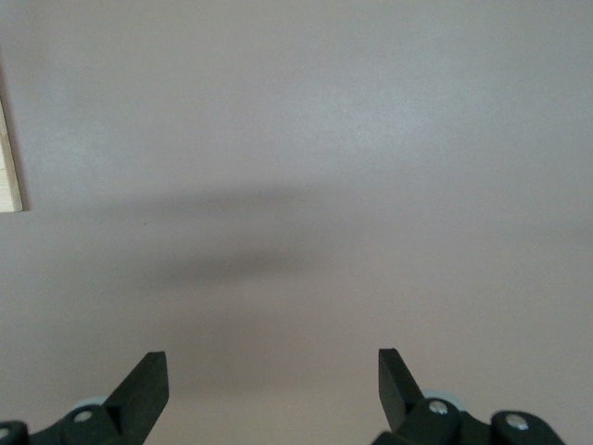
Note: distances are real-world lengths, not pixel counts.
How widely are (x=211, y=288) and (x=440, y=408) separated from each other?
48.6 cm

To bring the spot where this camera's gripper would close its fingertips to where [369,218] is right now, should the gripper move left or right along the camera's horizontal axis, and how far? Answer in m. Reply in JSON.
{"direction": "right", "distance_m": 0.113}

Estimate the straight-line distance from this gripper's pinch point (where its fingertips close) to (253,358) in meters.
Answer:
0.441

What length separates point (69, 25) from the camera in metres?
0.489

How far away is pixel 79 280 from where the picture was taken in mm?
560

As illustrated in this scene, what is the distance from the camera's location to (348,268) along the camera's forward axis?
537 millimetres

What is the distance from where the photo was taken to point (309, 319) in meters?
0.555

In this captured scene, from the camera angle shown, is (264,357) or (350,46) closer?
(350,46)

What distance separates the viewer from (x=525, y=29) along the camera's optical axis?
465 millimetres

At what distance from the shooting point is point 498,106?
48.4 cm

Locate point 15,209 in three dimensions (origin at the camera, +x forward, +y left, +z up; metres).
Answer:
(0.528, 0.422, 0.021)

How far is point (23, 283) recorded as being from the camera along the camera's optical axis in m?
0.565

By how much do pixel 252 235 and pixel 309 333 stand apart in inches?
7.02

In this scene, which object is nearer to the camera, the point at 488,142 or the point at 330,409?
the point at 488,142

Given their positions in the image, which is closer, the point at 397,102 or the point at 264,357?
the point at 397,102

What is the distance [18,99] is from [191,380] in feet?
1.630

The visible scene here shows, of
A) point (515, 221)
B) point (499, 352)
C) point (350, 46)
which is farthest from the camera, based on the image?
point (499, 352)

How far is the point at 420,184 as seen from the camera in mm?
509

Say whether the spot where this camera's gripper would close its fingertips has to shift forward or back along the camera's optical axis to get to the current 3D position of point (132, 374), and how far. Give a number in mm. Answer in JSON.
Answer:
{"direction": "back", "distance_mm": 35}

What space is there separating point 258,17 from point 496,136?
0.362m

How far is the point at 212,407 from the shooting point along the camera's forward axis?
0.592 metres

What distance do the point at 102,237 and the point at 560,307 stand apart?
0.701 meters

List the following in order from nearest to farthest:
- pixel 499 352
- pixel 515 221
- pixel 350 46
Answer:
pixel 350 46 → pixel 515 221 → pixel 499 352

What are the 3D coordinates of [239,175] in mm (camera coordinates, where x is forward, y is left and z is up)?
(519, 86, 70)

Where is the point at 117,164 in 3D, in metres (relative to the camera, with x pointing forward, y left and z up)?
(0.523, 0.267, 0.087)

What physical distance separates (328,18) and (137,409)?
0.497 m

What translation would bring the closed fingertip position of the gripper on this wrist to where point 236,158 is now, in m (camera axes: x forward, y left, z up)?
(0.350, 0.078, 0.154)
